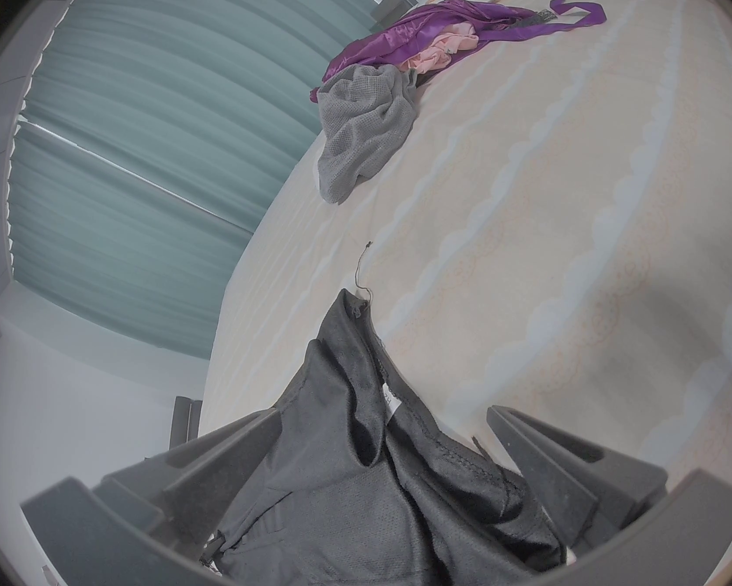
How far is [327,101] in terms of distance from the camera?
0.815ft

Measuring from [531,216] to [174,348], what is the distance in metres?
2.862

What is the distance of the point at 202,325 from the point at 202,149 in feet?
5.033

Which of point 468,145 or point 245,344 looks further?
point 245,344

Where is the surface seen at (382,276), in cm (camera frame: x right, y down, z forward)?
(1.4, -1.4, 18.9)

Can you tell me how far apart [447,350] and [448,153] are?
0.175 m

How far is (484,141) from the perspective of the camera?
15.4cm

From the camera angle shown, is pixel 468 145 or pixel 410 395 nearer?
pixel 410 395

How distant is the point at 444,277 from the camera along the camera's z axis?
0.462 ft

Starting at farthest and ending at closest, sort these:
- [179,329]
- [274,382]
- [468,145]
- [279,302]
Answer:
[179,329] → [279,302] → [274,382] → [468,145]

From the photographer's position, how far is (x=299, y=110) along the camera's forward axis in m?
1.117

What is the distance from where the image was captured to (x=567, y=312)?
0.080 meters

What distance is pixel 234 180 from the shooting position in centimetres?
125.8

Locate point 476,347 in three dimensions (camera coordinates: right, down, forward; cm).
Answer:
(5.8, 2.8, 10.9)

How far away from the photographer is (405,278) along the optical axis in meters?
0.168

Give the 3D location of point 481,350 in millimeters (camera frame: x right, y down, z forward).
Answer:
(60, 29, 106)

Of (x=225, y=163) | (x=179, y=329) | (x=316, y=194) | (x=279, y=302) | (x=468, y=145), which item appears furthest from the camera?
(x=179, y=329)

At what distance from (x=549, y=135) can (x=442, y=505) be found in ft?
0.760

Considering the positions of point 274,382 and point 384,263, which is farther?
point 274,382

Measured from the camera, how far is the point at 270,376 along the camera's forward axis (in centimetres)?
29.7

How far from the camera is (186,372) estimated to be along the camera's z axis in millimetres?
1926

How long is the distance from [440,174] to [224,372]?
688mm

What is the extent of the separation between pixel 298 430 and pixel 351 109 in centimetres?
36.5
